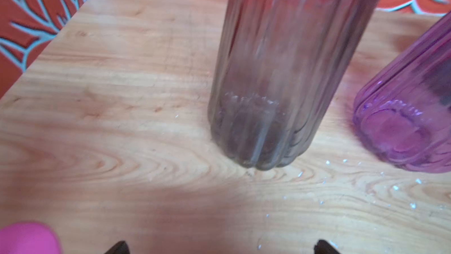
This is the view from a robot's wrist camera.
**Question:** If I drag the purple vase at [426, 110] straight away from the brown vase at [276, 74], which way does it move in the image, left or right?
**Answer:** right

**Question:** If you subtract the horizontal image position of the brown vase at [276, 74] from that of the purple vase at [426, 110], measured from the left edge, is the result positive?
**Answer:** yes

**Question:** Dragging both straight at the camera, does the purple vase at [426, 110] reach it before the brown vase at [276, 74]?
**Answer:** no

